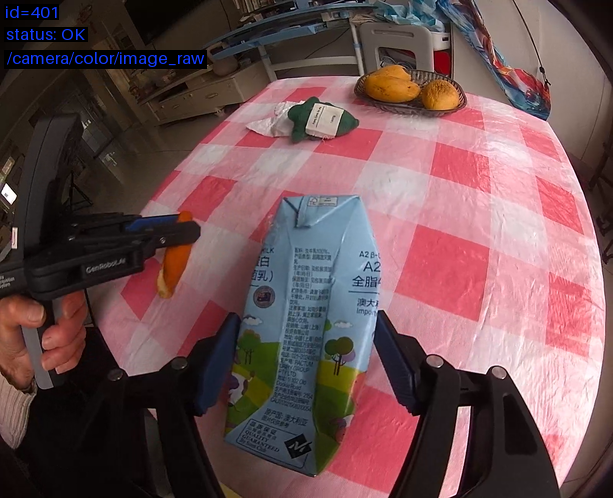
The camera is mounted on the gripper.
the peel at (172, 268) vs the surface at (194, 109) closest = the peel at (172, 268)
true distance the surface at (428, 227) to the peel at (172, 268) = 7.5 in
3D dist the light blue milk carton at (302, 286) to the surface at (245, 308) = 1.1 in
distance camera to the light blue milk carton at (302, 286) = 3.9 in
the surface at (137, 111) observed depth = 96.6 in
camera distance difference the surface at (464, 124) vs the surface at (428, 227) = 1.8 in
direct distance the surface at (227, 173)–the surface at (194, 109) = 70.4 in
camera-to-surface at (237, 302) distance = 5.9 in
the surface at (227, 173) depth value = 9.0 in
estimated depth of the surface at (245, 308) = 4.1 in
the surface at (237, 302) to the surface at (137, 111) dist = 165.2 in
